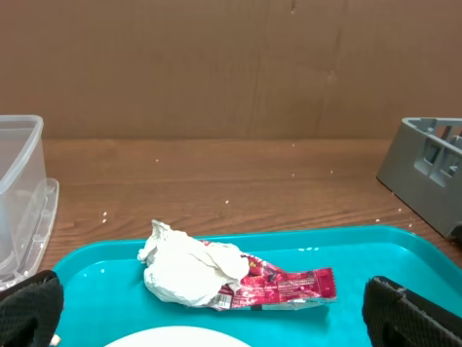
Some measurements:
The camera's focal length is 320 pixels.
Along the gripper's pointing direction, would the grey dish rack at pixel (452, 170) lie beyond a 70 centimeters advance?
[1] No
[2] Yes
[1] No
How far to the left or right of where the gripper is pointing is the grey dish rack?
[1] 30.9 centimeters to the right
[2] 30.9 centimeters to the left
[1] 30.9 centimeters to the right
